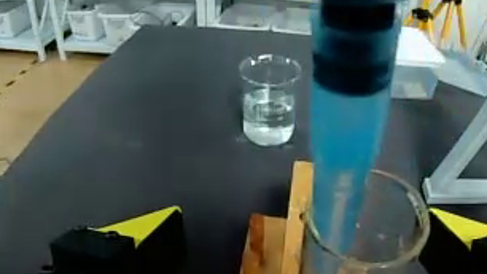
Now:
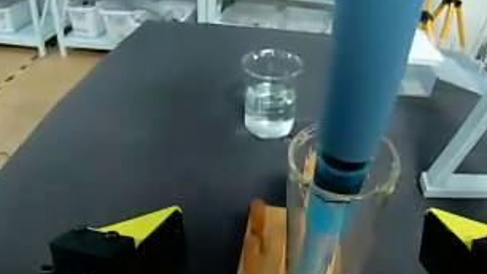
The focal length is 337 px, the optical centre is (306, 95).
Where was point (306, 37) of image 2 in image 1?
[304, 39]
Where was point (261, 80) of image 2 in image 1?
[259, 87]
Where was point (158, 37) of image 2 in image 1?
[156, 40]
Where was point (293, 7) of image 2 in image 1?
[292, 7]
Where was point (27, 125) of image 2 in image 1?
[28, 130]
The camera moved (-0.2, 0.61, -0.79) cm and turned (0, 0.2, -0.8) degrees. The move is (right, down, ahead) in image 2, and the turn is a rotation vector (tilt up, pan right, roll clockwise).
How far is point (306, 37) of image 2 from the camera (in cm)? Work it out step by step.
In image 1: (304, 39)
Lens distortion: small
With the camera's turn undone = (304, 39) rotated by (0, -0.2, 0.8) degrees = (304, 39)
Parallax in x = 304 − 306 = -2 px, too small to triangulate
Estimated depth ≈ 63.1 cm
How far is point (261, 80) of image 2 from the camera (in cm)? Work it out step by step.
In image 1: (259, 87)
Lens distortion: small
With the camera's turn undone = (259, 87) rotated by (0, -0.2, 0.8) degrees = (258, 86)
Parallax in y = 86 − 80 = 6 px, too small to triangulate
Estimated depth ≈ 33.3 cm
